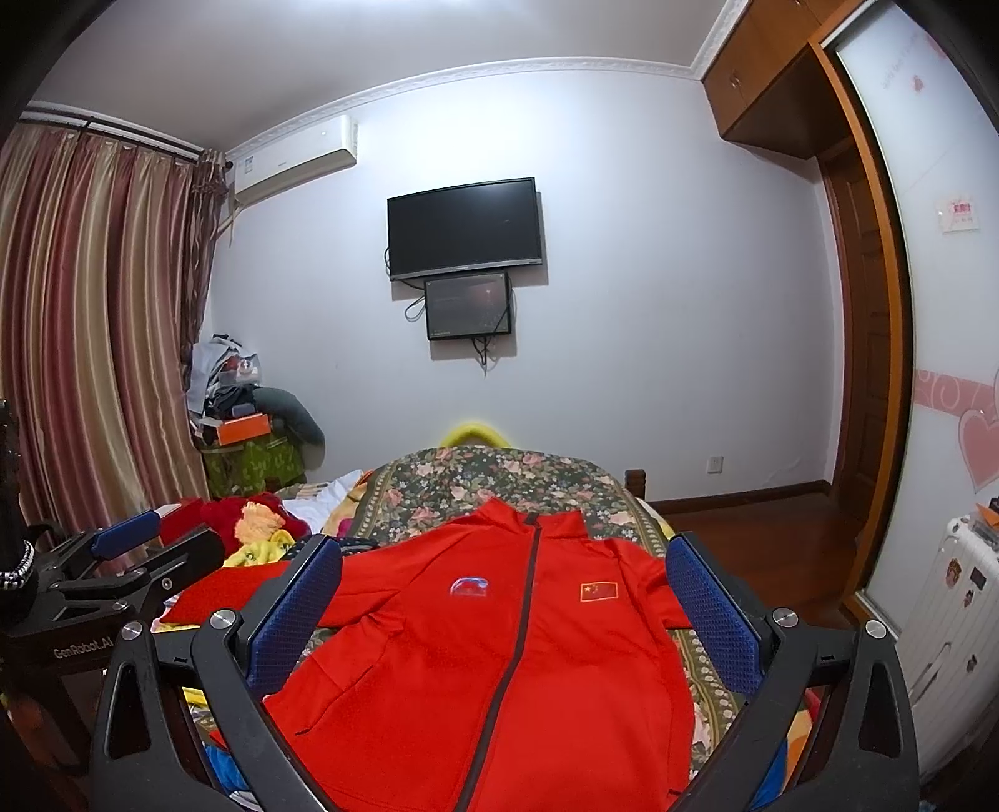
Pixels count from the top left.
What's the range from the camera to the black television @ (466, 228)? ~1.64 m.
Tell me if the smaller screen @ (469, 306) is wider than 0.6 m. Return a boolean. False
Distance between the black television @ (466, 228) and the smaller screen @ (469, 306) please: ~0.39 m.
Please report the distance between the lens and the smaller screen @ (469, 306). ~1.71 m.
